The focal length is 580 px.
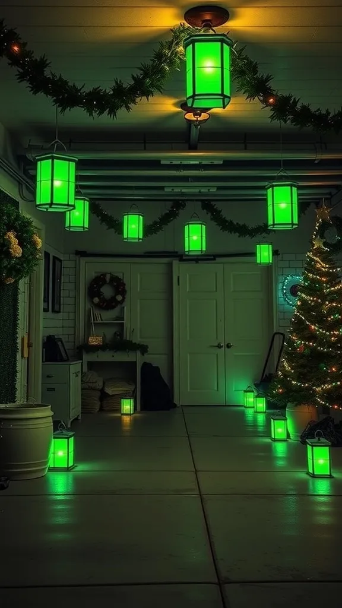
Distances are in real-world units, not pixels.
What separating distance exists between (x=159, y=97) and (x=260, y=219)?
14.9 feet

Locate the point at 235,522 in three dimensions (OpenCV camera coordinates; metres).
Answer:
(0.38, 1.28, 3.44)

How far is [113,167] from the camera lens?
21.1 ft

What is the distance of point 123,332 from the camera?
30.5 feet

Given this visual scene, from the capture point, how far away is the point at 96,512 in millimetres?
3617

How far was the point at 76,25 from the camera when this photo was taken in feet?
13.4

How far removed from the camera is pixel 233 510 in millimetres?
3680

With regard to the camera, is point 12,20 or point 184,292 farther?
point 184,292

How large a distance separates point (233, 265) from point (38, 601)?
24.7ft

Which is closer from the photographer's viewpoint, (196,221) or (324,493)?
(324,493)

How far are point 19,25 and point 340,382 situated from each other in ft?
14.8

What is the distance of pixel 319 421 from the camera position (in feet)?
20.9

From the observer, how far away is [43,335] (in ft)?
26.6

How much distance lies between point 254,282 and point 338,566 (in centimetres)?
697

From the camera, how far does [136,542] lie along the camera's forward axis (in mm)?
3072

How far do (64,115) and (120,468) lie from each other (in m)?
3.40

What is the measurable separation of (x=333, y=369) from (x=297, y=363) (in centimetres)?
39

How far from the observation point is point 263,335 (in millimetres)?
9414

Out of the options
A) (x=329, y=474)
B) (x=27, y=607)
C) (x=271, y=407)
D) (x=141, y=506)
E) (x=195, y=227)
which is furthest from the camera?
(x=271, y=407)

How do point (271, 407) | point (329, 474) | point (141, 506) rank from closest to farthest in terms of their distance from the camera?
point (141, 506), point (329, 474), point (271, 407)

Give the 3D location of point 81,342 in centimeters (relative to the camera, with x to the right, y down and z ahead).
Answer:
(-141, 60, 922)

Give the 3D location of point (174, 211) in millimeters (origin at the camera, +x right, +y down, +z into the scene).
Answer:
(45, -1285, 8086)

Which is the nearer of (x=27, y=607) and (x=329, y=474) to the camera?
(x=27, y=607)
